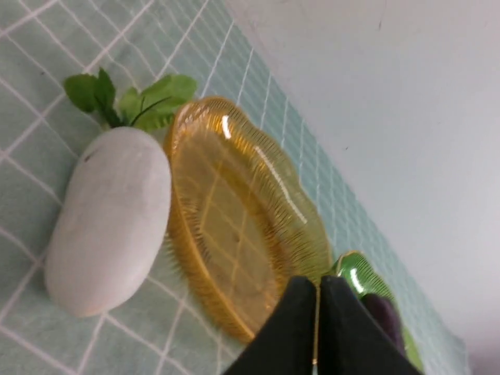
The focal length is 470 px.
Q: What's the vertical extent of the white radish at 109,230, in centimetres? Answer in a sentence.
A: Its top is 5.2 cm up.
